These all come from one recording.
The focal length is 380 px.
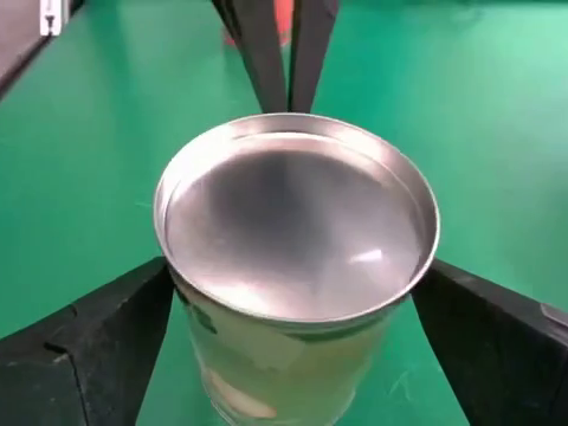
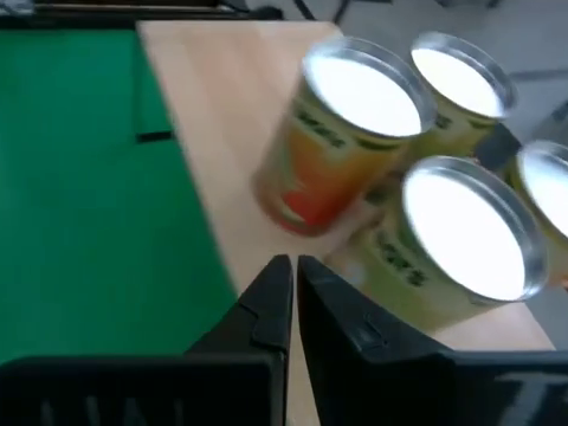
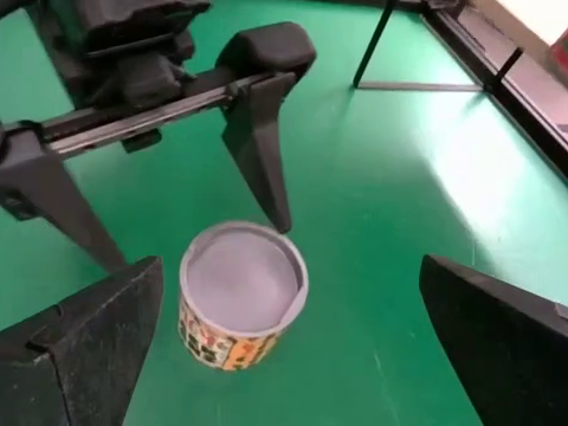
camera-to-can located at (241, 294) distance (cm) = 19
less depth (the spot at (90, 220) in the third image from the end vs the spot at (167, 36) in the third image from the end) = spot at (90, 220) in the third image from the end
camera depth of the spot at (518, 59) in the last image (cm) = 50
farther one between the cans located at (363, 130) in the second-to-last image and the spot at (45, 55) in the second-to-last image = spot at (45, 55) in the second-to-last image
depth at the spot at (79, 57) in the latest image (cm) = 16
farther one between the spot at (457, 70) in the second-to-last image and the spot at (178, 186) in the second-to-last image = spot at (178, 186) in the second-to-last image
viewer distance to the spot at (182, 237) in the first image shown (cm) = 9
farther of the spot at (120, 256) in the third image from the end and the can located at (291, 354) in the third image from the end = spot at (120, 256) in the third image from the end
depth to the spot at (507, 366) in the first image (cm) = 7
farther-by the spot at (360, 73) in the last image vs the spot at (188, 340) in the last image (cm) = 21
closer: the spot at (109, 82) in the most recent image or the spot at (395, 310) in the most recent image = spot at (109, 82) in the most recent image
